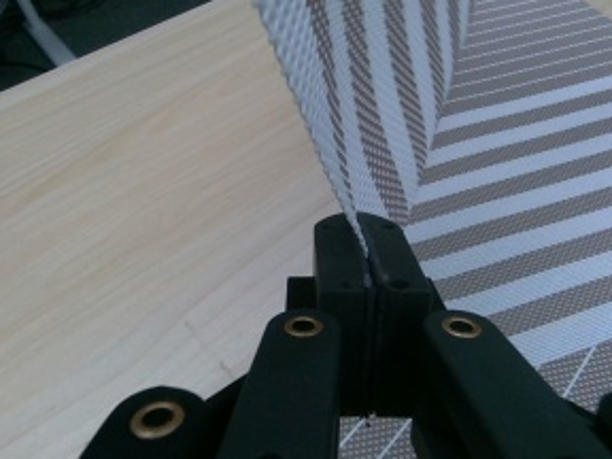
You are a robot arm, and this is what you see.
Q: distance between the surface at <222, 111> and the surface at <549, 52>? In centimeters, please. Roughly is fine. Don't use digits.

Twenty-three centimetres

Tell me how far into the scene the surface at <202, 94> sits, measured from the camera. In centimeters, please. Roughly is fine. Don't use digits.

Thirty-one centimetres

How much distance separates the camera from the surface at <247, 130>? In centimeters, please. Roughly is fine. Don't use digits.

Twenty-eight centimetres

Looking at this photo, what's the depth of the surface at <542, 260>? In centimeters, please. Roughly is fine. Don't use digits.

Twenty-two centimetres

Is the surface at <75, 415> set back farther from the camera than the surface at <222, 111>? True or false?

False

Guess how far the surface at <549, 52> is from the lens. In centimeters, please. Roughly is fine. Don't use digits.

Thirty-two centimetres

Can you tell how far the surface at <1, 147> is from the camera? In centimeters, please. Roughly is fine. Don't use digits.

Twenty-nine centimetres

